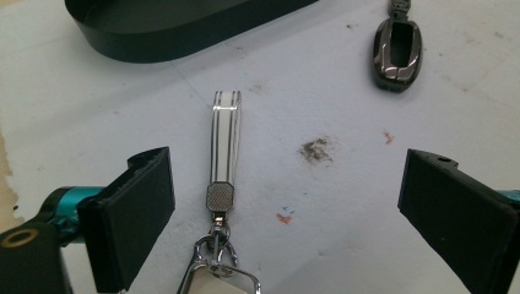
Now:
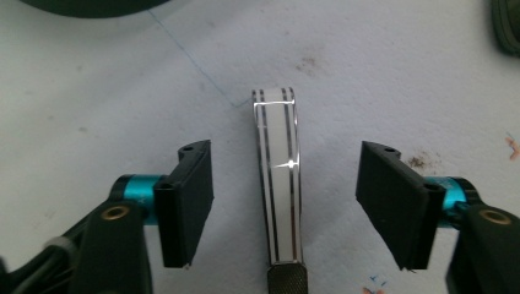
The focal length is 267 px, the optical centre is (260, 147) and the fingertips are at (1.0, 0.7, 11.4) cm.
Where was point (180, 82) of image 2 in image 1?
[179, 93]
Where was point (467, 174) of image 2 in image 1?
[356, 150]
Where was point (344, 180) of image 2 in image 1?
[270, 148]
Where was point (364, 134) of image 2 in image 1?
[288, 124]
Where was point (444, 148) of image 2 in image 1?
[341, 135]
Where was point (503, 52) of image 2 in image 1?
[379, 87]
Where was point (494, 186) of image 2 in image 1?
[375, 158]
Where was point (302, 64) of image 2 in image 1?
[253, 88]
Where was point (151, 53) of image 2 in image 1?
[165, 79]
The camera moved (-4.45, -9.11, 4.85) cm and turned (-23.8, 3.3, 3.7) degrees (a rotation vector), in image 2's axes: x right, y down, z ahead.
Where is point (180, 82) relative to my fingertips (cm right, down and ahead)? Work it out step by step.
In image 1: (179, 93)
Lens distortion: small
Without the rotation = (179, 93) rotated by (23.8, -3.3, -3.7) degrees = (136, -37)
Shift in y = -37 - 82 = -119 px
Pixels from centre = -37 - 147 = -184 px
Depth = (focal length · move down - pixels from centre · move ahead) / shift = (267 · (-9.11) - (-184) · 4.85) / (-119) = (-2432.37 - (-892.4)) / (-119) = -1539.97 / (-119) = 12.9 cm
Right of the camera = (x - centre x) · depth / focal length = (180 - 260) · 12.9 / 267 = -3.9 cm
Down from the camera = (y - centre y) · depth / focal length = (82 - 147) · 12.9 / 267 = -3.1 cm
From the fingertips = (right, down, depth) - fingertips = (-3.9, -3.1, 12.9) - (1.0, 0.7, 11.4) = (-4.9, -3.8, 1.5) cm
Between the fingers? no
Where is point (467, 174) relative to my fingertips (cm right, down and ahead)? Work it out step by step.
In image 1: (356, 150)
Lens distortion: small
Without the rotation = (356, 150) rotated by (23.8, -3.3, -3.7) degrees = (343, 27)
Shift in y = 27 - 174 = -147 px
Pixels from centre = 27 - 147 = -120 px
Depth = (focal length · move down - pixels from centre · move ahead) / shift = (267 · (-9.11) - (-120) · 4.85) / (-147) = (-2432.37 - (-582)) / (-147) = -1850.37 / (-147) = 12.6 cm
Right of the camera = (x - centre x) · depth / focal length = (467 - 260) · 12.6 / 267 = 9.8 cm
Down from the camera = (y - centre y) · depth / focal length = (174 - 147) · 12.6 / 267 = 1.3 cm
From the fingertips = (right, down, depth) - fingertips = (9.8, 1.3, 12.6) - (1.0, 0.7, 11.4) = (8.8, 0.6, 1.2) cm
Between the fingers? no
